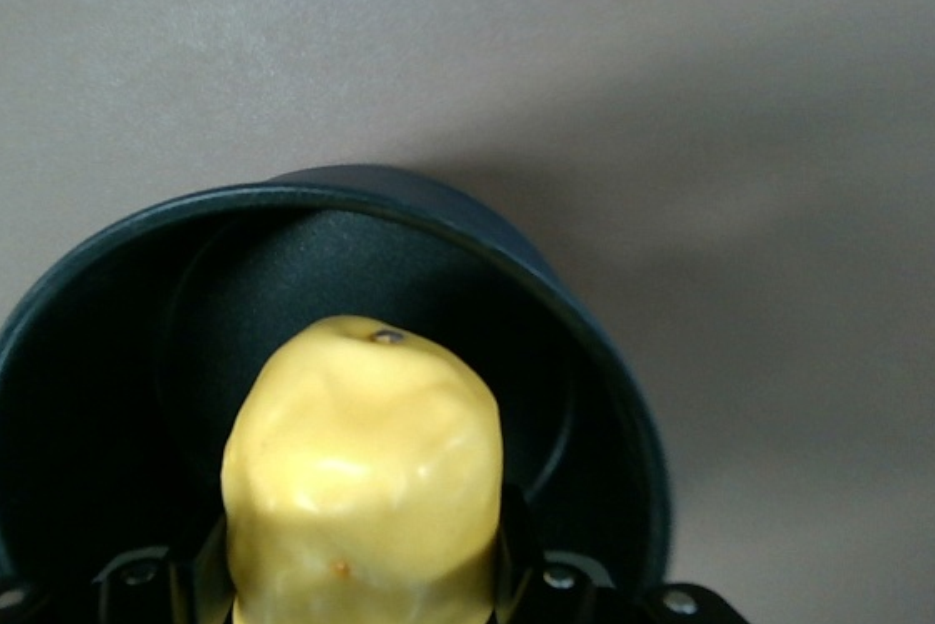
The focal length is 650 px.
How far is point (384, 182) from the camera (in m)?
0.160
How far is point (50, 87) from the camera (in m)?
0.216
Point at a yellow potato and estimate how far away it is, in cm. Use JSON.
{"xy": [364, 464], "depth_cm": 11.8}
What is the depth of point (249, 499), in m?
0.127
